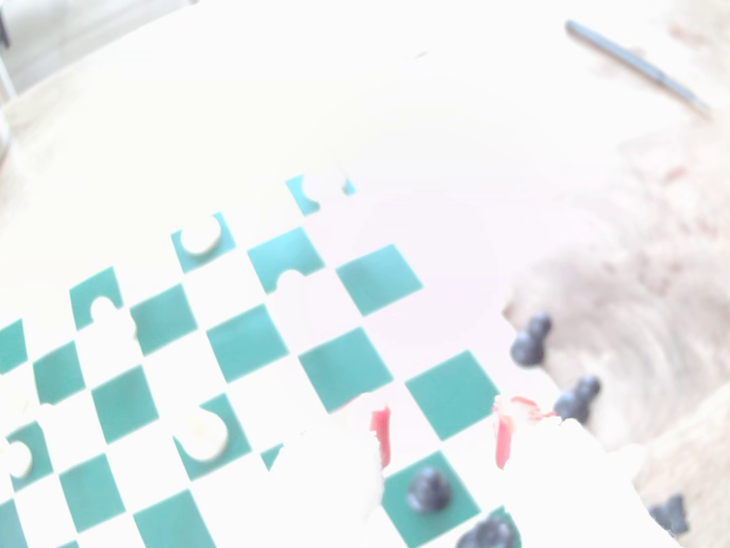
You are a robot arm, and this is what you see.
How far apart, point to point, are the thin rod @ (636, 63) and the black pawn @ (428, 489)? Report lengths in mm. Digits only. 299
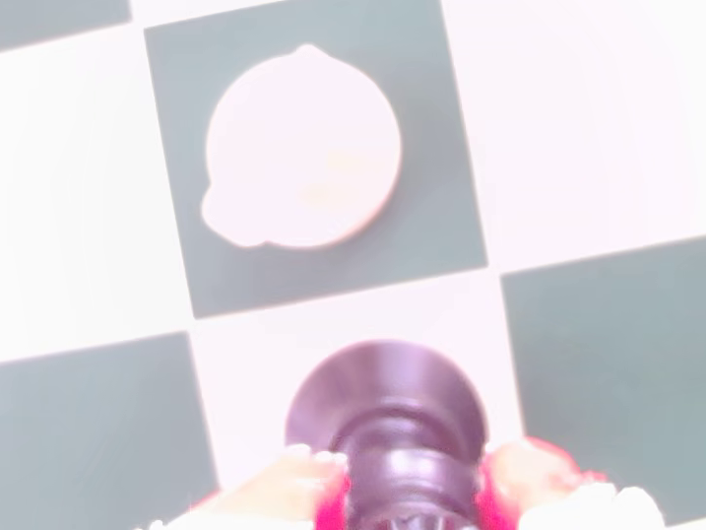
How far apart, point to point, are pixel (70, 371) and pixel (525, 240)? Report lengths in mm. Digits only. 59
